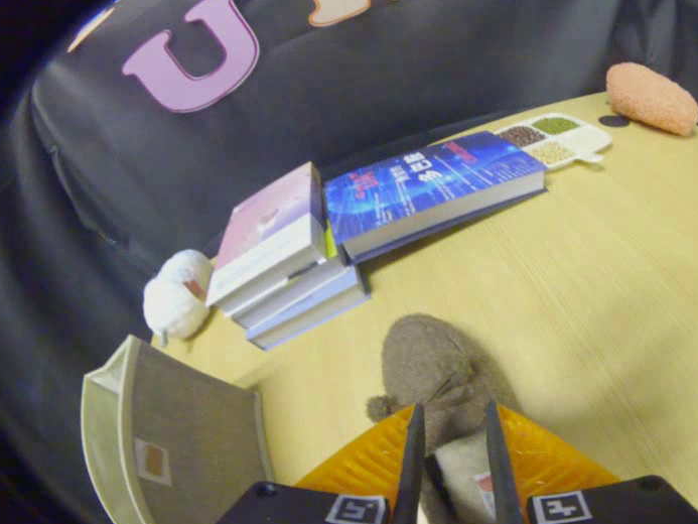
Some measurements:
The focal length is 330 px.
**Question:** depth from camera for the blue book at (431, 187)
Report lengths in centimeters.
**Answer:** 38.2

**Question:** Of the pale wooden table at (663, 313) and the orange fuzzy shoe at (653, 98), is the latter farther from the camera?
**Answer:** yes

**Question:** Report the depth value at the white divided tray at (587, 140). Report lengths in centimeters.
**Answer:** 37.1

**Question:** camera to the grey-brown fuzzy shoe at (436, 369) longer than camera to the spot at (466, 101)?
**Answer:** no

